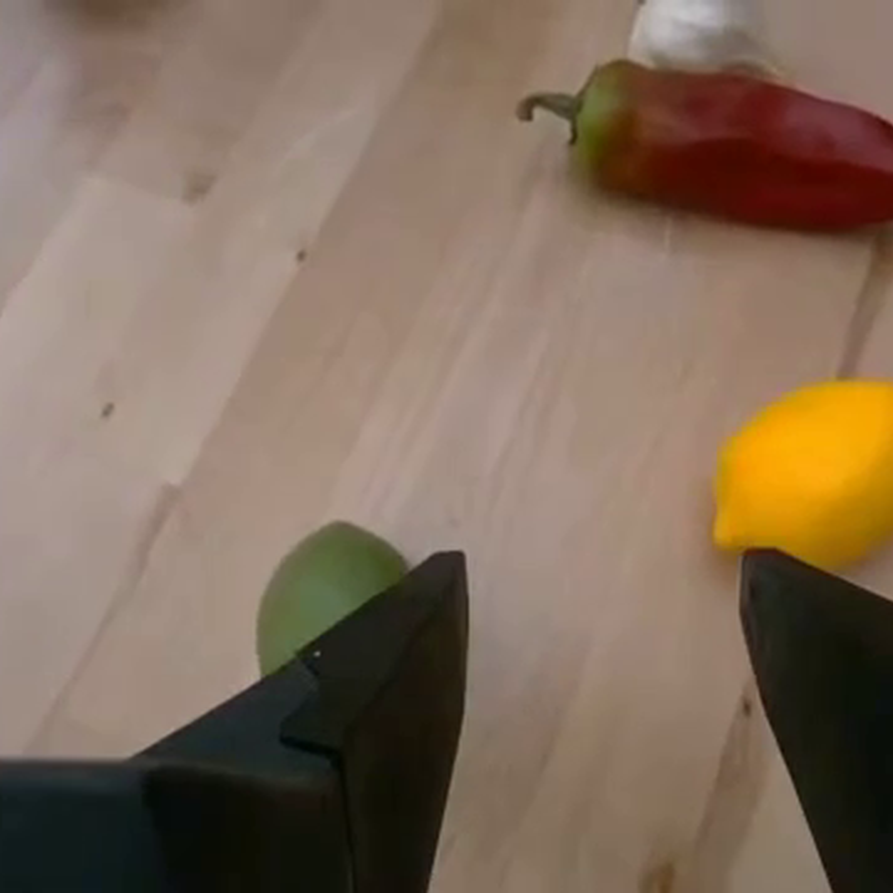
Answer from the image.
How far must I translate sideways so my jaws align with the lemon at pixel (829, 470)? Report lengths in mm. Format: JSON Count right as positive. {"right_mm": 69}
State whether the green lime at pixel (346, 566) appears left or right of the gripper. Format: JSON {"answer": "left"}
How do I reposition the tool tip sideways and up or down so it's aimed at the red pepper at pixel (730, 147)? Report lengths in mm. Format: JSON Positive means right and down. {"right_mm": 57, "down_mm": -61}
